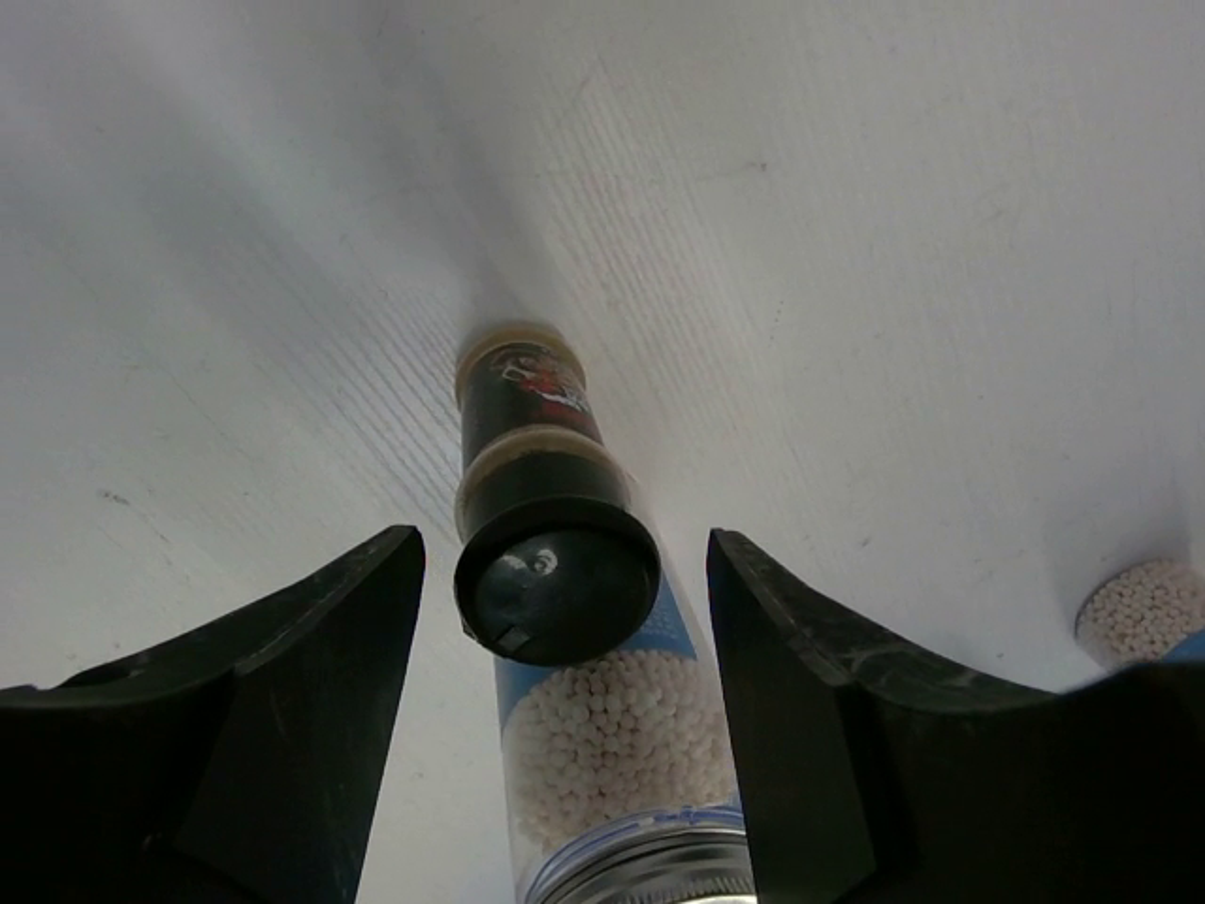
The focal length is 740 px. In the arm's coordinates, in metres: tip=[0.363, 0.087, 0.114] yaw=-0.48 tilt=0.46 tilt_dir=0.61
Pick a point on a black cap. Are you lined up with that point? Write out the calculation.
Black cap: pixel (560, 592)
Spot straight below the gripper: (561, 542)
Offset right in the picture ≈ -0.004 m
Offset up in the picture ≈ -0.002 m
Picture right, in the arm's axes = (cos(yaw), sin(yaw)) = (cos(-0.48), sin(-0.48)) = (0.887, -0.462)
Picture up, in the arm's axes = (-sin(yaw), cos(yaw)) = (0.462, 0.887)
Move = offset right × picture right + offset up × picture up = -0.004 × (0.887, -0.462) + (-0.002) × (0.462, 0.887) = (-0.004, 0.000) m
Goal = tip + move = (0.363, 0.087) + (-0.004, 0.000) = (0.359, 0.087) m
Distance to move = √((-0.004)² + 0.000²) = 0.004 m
Lined up (within 0.02 m)? 0.004 < 0.02, so yes
